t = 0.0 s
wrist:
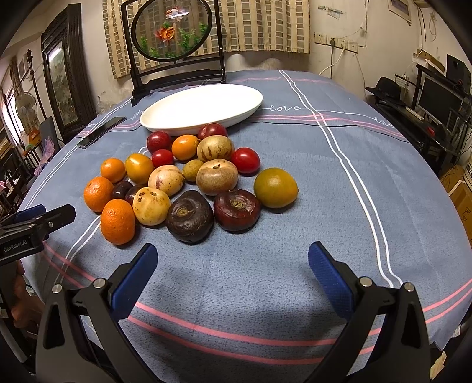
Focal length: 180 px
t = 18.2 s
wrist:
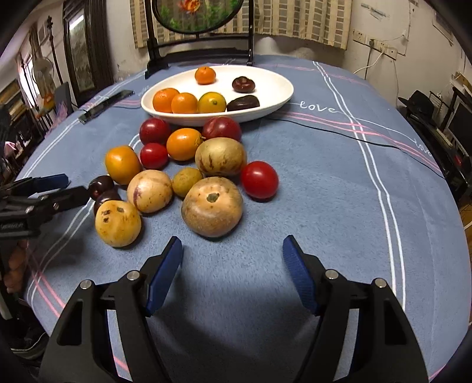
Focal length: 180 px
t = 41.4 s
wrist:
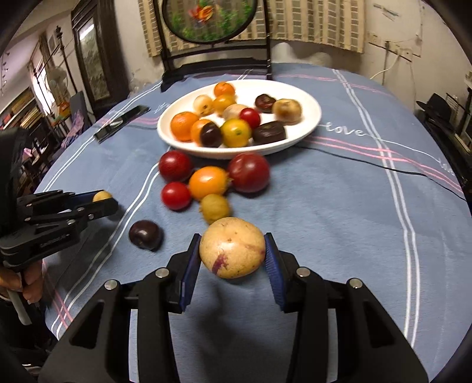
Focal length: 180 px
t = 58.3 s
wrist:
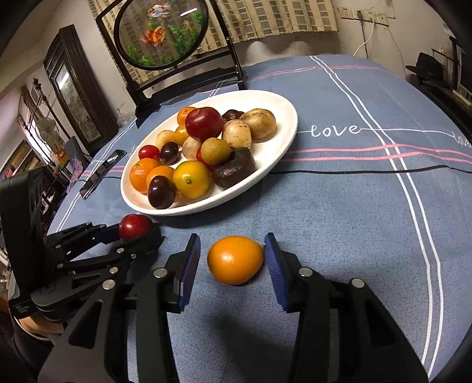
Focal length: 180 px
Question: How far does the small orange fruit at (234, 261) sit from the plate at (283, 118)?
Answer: 0.178 meters

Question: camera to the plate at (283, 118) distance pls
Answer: 0.206 meters

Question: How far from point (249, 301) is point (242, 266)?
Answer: 0.031 meters

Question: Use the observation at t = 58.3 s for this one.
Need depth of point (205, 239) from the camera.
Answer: 0.157 meters

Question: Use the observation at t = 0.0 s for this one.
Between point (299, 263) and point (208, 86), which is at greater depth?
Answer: point (208, 86)

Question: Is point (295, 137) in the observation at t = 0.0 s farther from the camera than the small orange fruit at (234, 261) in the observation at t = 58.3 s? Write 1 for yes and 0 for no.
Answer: 1

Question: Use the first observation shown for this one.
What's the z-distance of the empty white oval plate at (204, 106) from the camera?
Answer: 0.379 meters

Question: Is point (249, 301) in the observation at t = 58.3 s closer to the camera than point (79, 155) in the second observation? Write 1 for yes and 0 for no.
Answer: 1

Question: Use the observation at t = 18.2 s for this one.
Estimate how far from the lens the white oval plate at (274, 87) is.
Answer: 0.282 meters

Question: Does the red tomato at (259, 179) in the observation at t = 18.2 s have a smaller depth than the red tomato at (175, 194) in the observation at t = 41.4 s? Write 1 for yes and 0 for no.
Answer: 1

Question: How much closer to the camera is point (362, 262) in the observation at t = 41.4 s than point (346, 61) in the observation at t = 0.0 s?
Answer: 0.710 meters

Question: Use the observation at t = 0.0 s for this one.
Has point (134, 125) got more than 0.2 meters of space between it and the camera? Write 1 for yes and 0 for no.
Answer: 1

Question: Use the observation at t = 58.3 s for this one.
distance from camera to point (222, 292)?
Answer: 0.120 meters

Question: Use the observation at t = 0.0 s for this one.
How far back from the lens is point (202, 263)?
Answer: 0.137 meters

